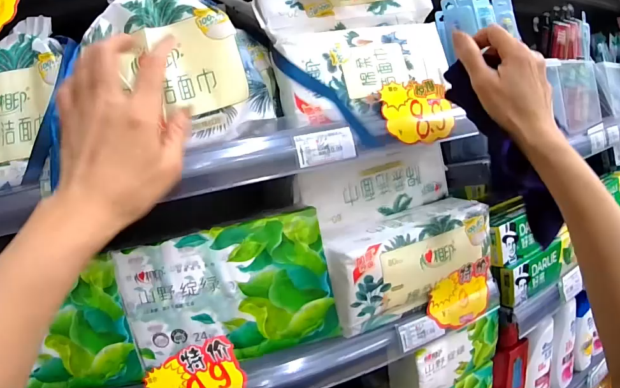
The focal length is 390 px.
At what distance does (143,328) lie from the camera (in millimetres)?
354

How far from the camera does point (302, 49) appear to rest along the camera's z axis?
0.389 m

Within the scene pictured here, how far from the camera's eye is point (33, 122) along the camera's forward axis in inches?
11.22

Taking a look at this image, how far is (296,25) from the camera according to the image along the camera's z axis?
1.304 feet

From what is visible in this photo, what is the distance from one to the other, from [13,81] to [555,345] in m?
0.866

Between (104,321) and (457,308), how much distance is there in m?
0.386

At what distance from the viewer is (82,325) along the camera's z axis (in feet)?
1.079

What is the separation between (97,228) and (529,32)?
77.7 centimetres

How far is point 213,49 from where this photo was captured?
31.9cm

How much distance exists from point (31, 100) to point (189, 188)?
172mm

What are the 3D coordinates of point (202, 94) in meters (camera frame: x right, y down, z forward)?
(-0.092, -0.086, 0.325)

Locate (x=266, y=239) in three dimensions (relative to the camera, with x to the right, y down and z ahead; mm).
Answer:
(-42, 44, 381)

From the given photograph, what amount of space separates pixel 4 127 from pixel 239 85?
22.6 cm

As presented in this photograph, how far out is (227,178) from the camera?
342mm

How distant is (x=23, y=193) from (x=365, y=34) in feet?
1.255

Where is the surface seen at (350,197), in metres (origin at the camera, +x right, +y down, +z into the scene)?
(0.049, 0.004, 0.474)

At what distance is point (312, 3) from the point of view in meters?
0.401

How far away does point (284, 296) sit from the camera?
1.270 feet
